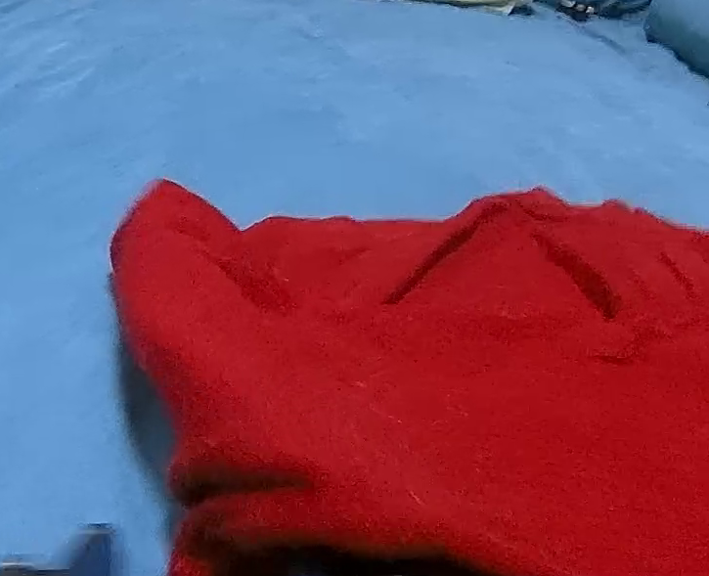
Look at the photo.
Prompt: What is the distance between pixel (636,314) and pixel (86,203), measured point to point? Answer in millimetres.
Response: 228

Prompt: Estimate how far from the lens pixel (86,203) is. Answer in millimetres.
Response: 286

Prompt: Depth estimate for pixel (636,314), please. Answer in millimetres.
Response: 274

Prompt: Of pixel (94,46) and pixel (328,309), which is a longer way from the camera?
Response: pixel (94,46)

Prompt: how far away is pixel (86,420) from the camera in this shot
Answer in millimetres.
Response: 177

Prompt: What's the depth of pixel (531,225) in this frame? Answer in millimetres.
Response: 335

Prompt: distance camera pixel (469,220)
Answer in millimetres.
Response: 321

